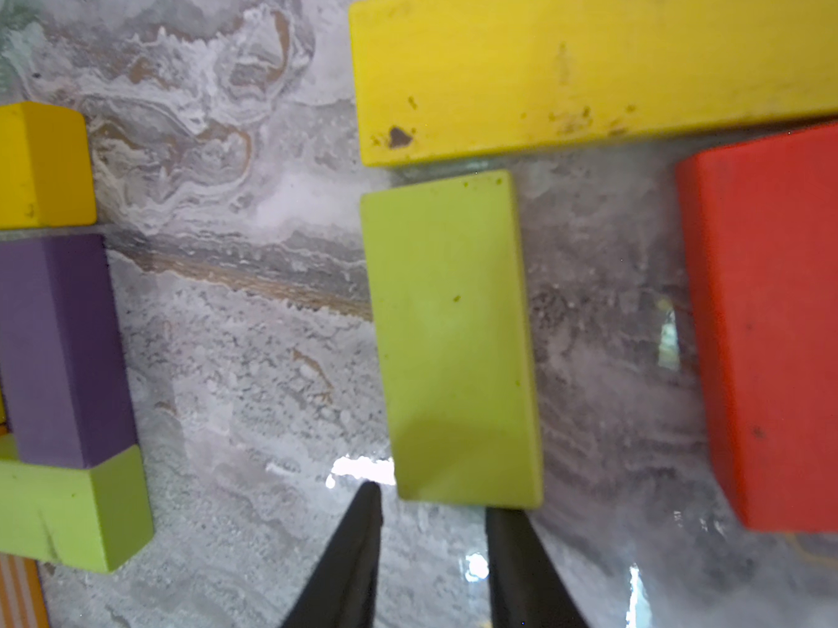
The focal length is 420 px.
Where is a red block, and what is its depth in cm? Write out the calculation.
Pixel: (824, 321)
Endpoints: (806, 129), (837, 532)
Apparent size = sqrt((837 - 806)**2 + (532 - 129)**2) = 404 px
Physical size ~ 5.9 cm
Depth = focal length * physical size / apparent size = 420 * 5.9 / 404 = 6.1 cm
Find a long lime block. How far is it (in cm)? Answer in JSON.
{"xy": [54, 510], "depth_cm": 12.1}
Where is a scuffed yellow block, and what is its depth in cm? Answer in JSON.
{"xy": [658, 39], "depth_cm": 6.5}
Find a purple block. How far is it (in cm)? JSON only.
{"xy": [54, 349], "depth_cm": 11.2}
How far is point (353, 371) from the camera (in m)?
0.10
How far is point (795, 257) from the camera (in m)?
0.06
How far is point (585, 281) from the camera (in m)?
0.09
